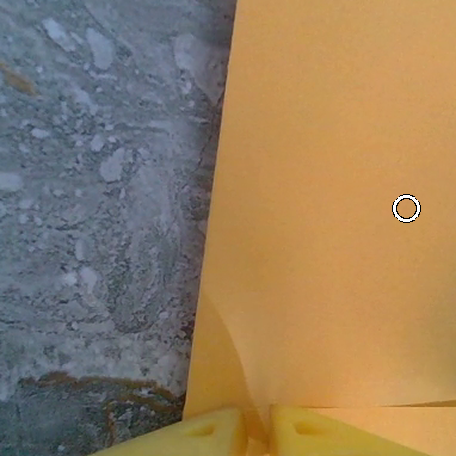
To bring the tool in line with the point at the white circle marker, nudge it right.
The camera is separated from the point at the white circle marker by 9.0 cm.
